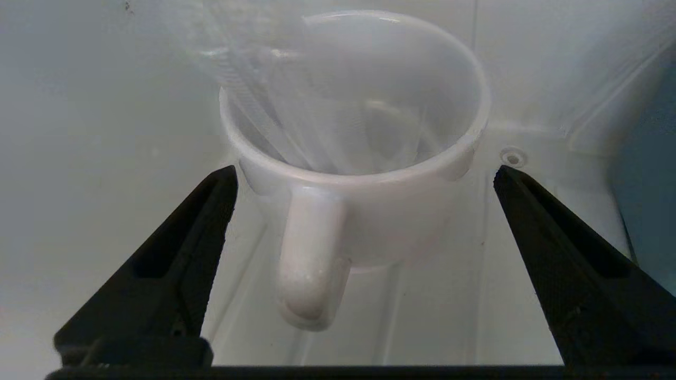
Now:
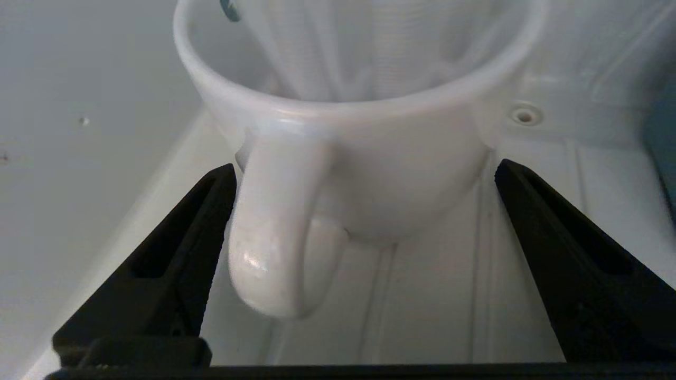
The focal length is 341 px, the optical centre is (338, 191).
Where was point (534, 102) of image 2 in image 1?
[521, 148]
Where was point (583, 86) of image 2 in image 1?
[561, 135]
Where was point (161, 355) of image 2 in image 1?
on the gripper
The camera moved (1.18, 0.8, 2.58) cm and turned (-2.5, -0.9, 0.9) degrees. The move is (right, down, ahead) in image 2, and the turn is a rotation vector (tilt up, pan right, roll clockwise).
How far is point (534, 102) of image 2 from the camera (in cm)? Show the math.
Match in image 1: (521, 148)
Lens distortion: small
With the camera's turn undone = (521, 148) rotated by (2.5, 0.9, -0.9) degrees = (528, 129)
Shift in y = 129 - 102 = 27 px
Pixels from centre = 129 - 191 = -62 px
Depth = (focal length × move down - pixels from centre × move ahead) / shift = (341 × 0.8 - (-62) × 2.58) / 27 = (272.8 - (-159.96)) / 27 = 432.76 / 27 = 16.0 cm
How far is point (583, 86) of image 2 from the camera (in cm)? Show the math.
Match in image 1: (561, 135)
Lens distortion: small
With the camera's turn undone = (561, 135) rotated by (2.5, 0.9, -0.9) degrees = (570, 115)
Shift in y = 115 - 86 = 29 px
Pixels from centre = 115 - 191 = -76 px
Depth = (focal length × move down - pixels from centre × move ahead) / shift = (341 × 0.8 - (-76) × 2.58) / 29 = (272.8 - (-196.08)) / 29 = 468.88 / 29 = 16.2 cm
